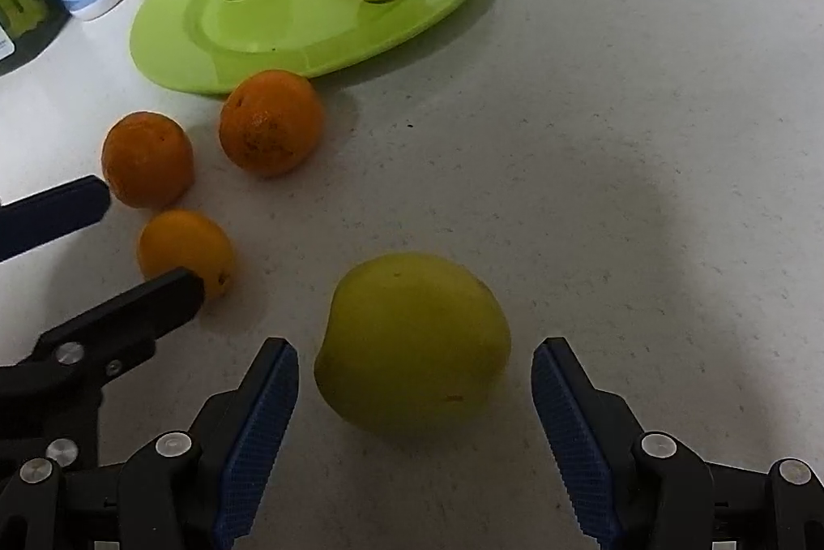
If the arm slides the orange at (147, 161) to the right in the image, does that move it toward or away from the big yellow-green fruit at (413, 355)?

toward

If the photo were flipped vertically, which side would the plate at (193, 40) be on, right or left?

left

If objects were handed over in order from the top of the image to the bottom, which of the orange at (147, 161) or the big yellow-green fruit at (413, 355) would be handed over last?

the big yellow-green fruit

Looking at this photo, which side of the big yellow-green fruit at (413, 355) holds the orange at (147, 161), right or left?

left

